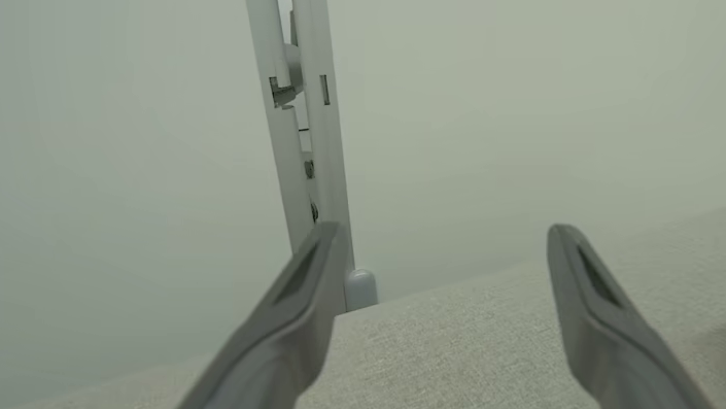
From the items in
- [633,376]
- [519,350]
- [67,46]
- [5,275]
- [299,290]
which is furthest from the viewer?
[5,275]

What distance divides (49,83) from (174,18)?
5.35 inches

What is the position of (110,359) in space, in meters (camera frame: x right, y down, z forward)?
(-0.301, 0.187, 0.644)

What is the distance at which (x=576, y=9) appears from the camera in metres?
0.65

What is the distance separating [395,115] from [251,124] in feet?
0.56

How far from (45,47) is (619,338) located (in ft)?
1.94

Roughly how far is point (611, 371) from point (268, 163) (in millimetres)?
573

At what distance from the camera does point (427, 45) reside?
24.01 inches

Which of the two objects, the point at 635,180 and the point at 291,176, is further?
the point at 635,180

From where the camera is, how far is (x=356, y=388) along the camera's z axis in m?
0.30

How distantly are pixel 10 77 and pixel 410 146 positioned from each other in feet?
1.38

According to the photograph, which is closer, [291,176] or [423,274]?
[291,176]

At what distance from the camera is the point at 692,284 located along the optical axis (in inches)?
13.81

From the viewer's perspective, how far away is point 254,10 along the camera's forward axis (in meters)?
0.56

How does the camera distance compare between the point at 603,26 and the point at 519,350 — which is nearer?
the point at 519,350

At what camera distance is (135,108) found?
1.842 ft

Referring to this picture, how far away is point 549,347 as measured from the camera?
302mm

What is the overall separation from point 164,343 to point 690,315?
0.59 m

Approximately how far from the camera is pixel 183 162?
59.2cm

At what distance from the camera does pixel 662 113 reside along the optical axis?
0.75m

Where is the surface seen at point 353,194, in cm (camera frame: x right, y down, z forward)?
(-0.9, -1.3, 65.2)

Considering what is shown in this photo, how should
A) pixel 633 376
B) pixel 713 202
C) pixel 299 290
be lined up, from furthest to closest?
pixel 713 202 > pixel 299 290 > pixel 633 376

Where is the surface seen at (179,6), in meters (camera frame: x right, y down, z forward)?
(-0.184, -0.202, 0.541)
